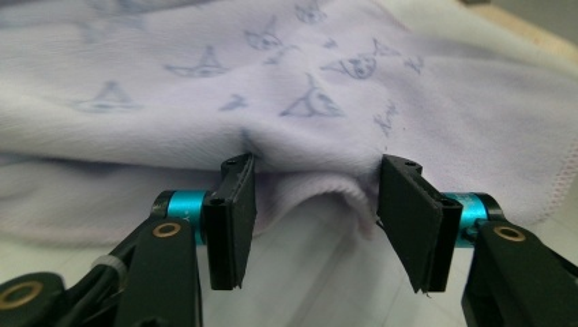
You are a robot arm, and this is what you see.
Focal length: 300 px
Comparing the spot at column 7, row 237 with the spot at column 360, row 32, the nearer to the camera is the spot at column 7, row 237.
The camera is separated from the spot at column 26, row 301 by 51mm.
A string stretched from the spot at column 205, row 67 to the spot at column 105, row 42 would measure 46mm.
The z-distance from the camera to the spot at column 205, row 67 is 134mm.
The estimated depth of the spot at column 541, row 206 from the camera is 129mm.
